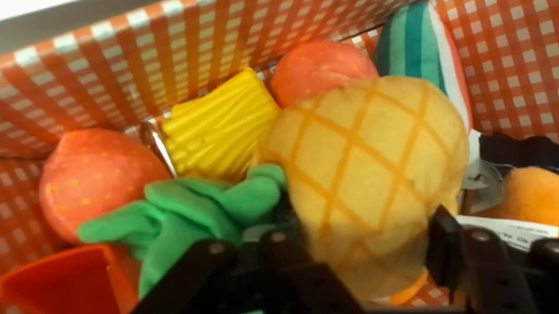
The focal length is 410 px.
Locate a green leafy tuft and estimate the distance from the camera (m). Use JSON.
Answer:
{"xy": [179, 213], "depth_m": 0.147}

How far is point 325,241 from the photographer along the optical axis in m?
0.135

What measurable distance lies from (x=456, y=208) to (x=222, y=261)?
0.342 ft

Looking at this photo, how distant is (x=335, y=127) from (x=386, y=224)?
0.122ft

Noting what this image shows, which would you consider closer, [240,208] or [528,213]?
[240,208]

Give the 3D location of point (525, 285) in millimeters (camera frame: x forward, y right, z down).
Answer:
(95, 57, 30)

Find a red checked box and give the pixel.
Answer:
[529, 57]

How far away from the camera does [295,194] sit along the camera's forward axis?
0.141 metres

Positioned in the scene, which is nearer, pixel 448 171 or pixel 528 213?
pixel 448 171

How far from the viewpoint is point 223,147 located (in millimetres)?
217

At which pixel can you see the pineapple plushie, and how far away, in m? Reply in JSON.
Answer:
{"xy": [372, 152], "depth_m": 0.137}

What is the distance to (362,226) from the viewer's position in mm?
133

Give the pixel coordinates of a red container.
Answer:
[67,298]

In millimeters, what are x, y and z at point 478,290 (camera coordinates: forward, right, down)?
(93, 45, 30)

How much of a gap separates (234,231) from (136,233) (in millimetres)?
39

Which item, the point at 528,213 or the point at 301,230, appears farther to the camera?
the point at 528,213

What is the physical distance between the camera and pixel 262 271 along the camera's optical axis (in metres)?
0.116

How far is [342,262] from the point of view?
5.38 inches

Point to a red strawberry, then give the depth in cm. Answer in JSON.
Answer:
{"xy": [95, 180], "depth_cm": 18.0}

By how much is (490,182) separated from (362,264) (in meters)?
0.113

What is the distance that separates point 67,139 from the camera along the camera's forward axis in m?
0.188

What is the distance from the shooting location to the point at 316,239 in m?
0.136
